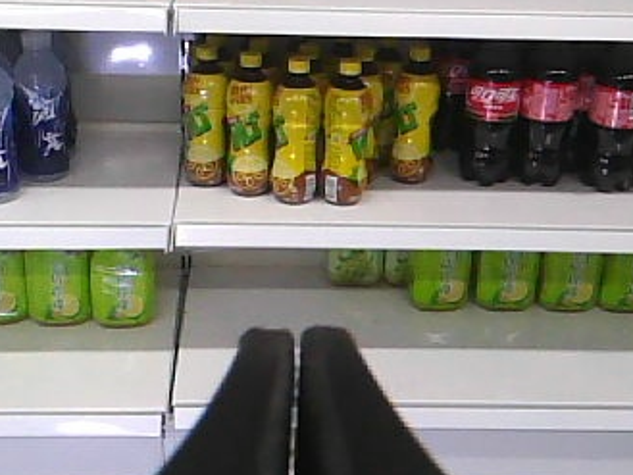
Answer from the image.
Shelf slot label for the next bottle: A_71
**Question:** Camera-to-white shelving at (455, 393) range?
**Answer:** 4.6 feet

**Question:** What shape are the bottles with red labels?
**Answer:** They are roughly cylindrical with curved sides.

**Question:** What's the z-distance of pixel (206, 375) from the camera?
**Answer:** 4.6 feet

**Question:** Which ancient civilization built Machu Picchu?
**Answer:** The Inca

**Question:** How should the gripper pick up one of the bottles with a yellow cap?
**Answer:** Grip its middle gently, keeping it upright.

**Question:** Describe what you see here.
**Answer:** A dark gripper points toward white store shelves holding rows of bottled drinks with yellow, red, green and blue packaging.

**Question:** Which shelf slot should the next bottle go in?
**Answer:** A_71

